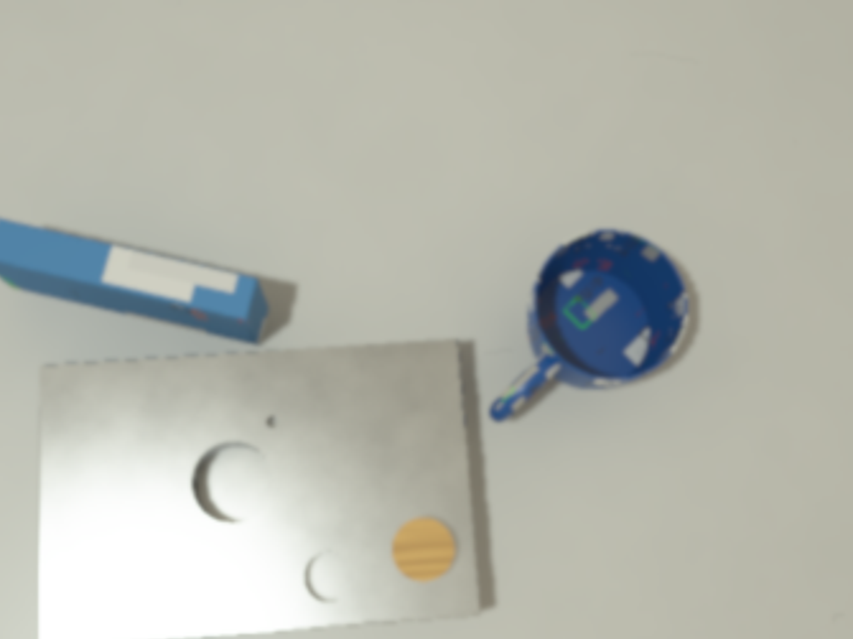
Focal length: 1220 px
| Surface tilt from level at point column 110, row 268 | 0 deg |
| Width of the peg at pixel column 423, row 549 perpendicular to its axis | 1.1 inches |
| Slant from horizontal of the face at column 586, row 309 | 0 deg |
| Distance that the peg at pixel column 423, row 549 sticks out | 0.4 inches |
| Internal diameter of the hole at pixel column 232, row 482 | 1.5 inches |
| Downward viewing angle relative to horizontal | 78 deg |
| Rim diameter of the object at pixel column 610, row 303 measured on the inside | 2.7 inches |
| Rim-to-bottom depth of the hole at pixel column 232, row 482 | 0.9 inches |
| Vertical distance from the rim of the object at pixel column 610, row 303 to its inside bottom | 2.2 inches |
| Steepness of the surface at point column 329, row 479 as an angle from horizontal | 0 deg |
